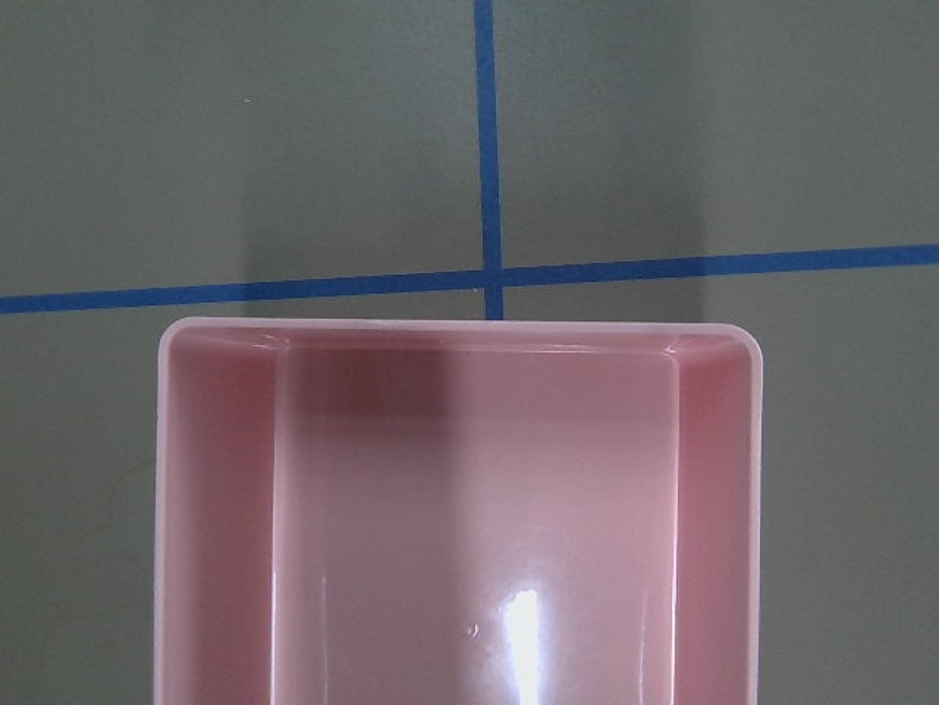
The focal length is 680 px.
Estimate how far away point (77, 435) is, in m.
0.400
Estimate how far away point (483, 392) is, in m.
0.373
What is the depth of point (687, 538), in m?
0.352
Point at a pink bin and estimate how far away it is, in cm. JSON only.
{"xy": [413, 513], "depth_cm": 37.7}
